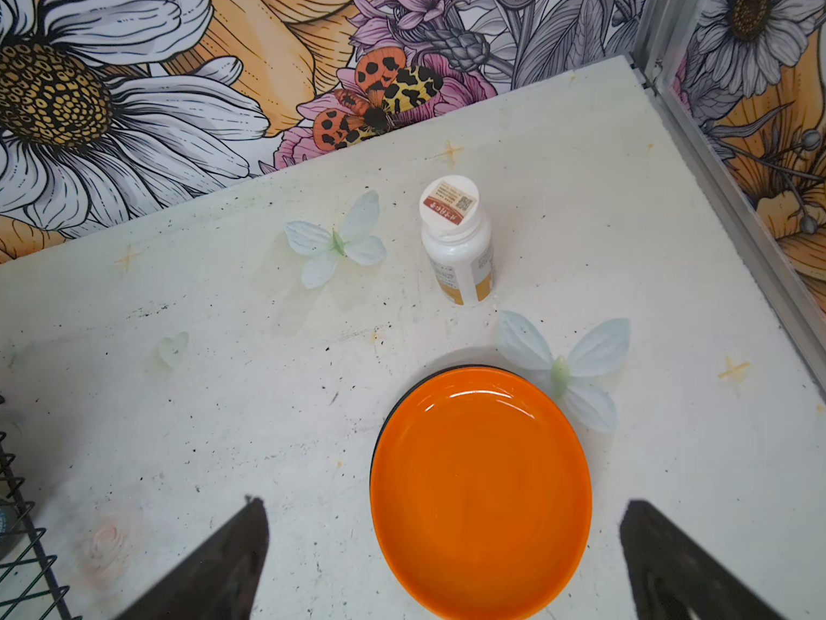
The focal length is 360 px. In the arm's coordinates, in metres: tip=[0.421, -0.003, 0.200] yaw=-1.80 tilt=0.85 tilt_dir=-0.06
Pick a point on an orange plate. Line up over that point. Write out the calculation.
Orange plate: at (479, 481)
Spot straight below the gripper: (488, 485)
Offset right in the picture ≈ -0.007 m
Offset up in the picture ≈ 0.003 m
Picture right, in the arm's axes = (cos(yaw), sin(yaw)) = (cos(-1.80), sin(-1.80)) = (-0.227, -0.974)
Picture up, in the arm's axes = (-sin(yaw), cos(yaw)) = (0.974, -0.227)
Move = offset right × picture right + offset up × picture up = -0.007 × (-0.227, -0.974) + 0.003 × (0.974, -0.227) = (0.005, 0.006) m
New position = tip + move = (0.421, -0.003) + (0.005, 0.006) = (0.426, 0.003) m
Distance to move = √(0.005² + 0.006²) = 0.008 m
Lined up already (within 0.02 m)? 0.008 < 0.02, so yes
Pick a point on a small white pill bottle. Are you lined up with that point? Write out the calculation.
Small white pill bottle: at (457, 226)
Spot straight below the gripper: (488, 485)
Offset right in the picture ≈ -0.005 m
Offset up in the picture ≈ 0.141 m
Picture right, in the arm's axes = (cos(yaw), sin(yaw)) = (cos(-1.80), sin(-1.80)) = (-0.227, -0.974)
Picture up, in the arm's axes = (-sin(yaw), cos(yaw)) = (0.974, -0.227)
Move = offset right × picture right + offset up × picture up = -0.005 × (-0.227, -0.974) + 0.141 × (0.974, -0.227) = (0.138, -0.027) m
New position = tip + move = (0.421, -0.003) + (0.138, -0.027) = (0.559, -0.030) m
Distance to move = √(0.138² + (-0.027)²) = 0.141 m
Lined up (within 0.02 m)? 0.141 ≥ 0.02, so no
